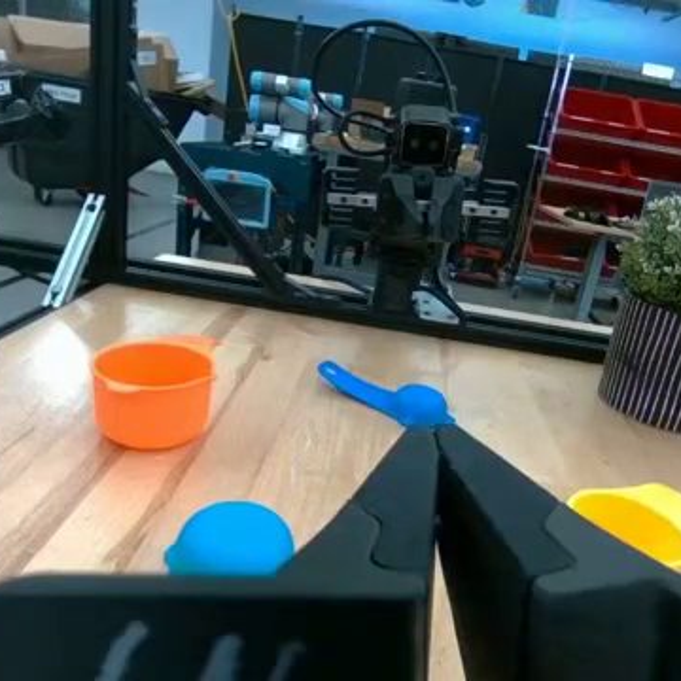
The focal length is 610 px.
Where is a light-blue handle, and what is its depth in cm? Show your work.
Position in the image: (369, 394)
Edge pixels: (318, 366), (393, 405)
Apparent span = √((393 - 318)² + (405 - 366)²) = 85 px
Actual span ≈ 8.0 cm
Distance = focal length · actual span / apparent span = 610 · 8.0 / 85 = 57.4 cm
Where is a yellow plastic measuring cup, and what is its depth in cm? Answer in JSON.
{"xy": [642, 511], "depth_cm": 37.8}
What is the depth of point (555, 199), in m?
4.215
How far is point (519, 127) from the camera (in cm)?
432.9
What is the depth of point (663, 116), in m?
4.186
